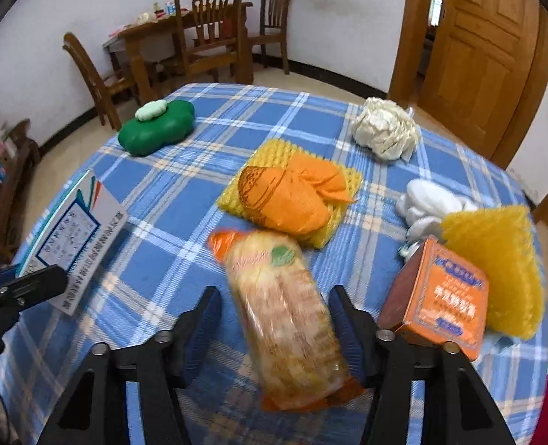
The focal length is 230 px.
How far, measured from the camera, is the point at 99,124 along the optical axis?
1.567 m

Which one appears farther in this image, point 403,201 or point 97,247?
point 403,201

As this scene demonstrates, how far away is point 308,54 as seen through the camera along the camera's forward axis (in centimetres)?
160.1

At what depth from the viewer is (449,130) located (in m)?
1.309

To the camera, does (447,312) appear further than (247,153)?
No

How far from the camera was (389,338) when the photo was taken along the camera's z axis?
0.068m

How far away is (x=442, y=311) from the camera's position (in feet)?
0.224

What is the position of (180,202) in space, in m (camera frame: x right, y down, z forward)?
(-0.071, -0.016, 0.166)

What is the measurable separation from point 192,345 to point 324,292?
0.077 metres

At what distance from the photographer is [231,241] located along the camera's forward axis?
121 millimetres

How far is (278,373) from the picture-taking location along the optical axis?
0.262ft

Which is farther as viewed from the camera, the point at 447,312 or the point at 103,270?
the point at 103,270

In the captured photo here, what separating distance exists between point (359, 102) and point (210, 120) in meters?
1.610

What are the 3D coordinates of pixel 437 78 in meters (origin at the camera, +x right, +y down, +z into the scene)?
(1.253, -1.127, 1.191)

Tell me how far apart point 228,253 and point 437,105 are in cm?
201.8

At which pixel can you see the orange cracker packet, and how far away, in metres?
(282, 312), 0.094 metres

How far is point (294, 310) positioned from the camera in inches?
3.71

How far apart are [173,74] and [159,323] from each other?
5.095 ft
